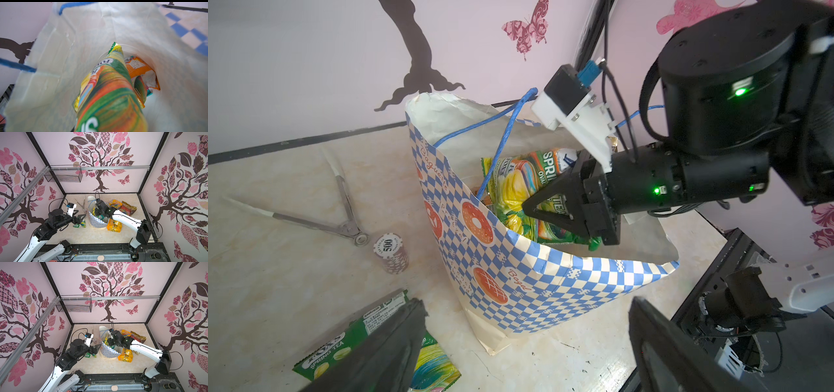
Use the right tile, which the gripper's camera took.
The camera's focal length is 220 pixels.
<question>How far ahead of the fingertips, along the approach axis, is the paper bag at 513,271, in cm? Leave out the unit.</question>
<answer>6.5</answer>
